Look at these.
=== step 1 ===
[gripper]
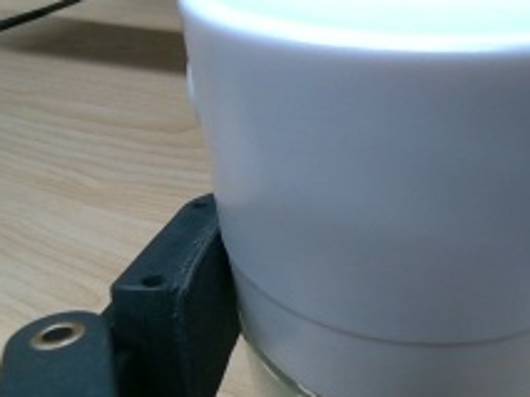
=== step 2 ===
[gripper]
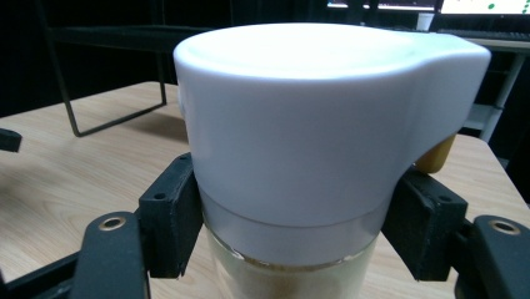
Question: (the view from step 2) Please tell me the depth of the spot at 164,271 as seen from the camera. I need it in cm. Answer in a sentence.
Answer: Its depth is about 7.2 cm.

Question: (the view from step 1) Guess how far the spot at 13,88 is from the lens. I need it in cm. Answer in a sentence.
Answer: Its depth is about 55.0 cm.

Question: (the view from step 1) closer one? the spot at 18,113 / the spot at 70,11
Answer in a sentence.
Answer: Pretty sure it's the spot at 18,113.

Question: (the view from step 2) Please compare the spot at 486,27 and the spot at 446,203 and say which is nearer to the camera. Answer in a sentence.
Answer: The spot at 446,203 is nearer.

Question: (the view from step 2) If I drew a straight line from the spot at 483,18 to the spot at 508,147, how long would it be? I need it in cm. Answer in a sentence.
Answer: I'd say 63.5 cm.

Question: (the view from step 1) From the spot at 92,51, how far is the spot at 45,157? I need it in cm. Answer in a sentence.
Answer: That's roughly 23.7 cm.

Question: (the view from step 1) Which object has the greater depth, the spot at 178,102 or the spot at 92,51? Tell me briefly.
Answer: Farther: the spot at 92,51

